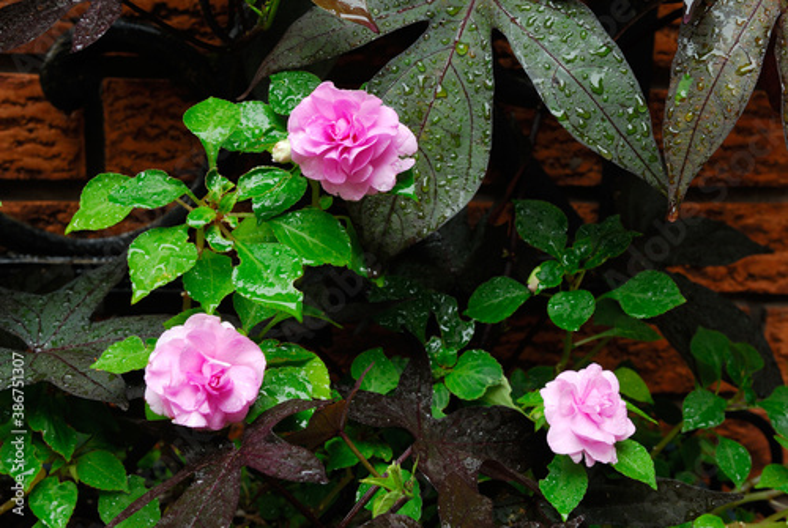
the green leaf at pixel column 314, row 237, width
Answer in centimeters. The width across the green leaf at pixel column 314, row 237 works out to 1.8 cm.
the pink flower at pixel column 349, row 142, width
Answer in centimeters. The width across the pink flower at pixel column 349, row 142 works out to 4.0 cm.
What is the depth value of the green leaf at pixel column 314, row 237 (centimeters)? Relative to the camera, the green leaf at pixel column 314, row 237 sits at a depth of 29.8 cm.
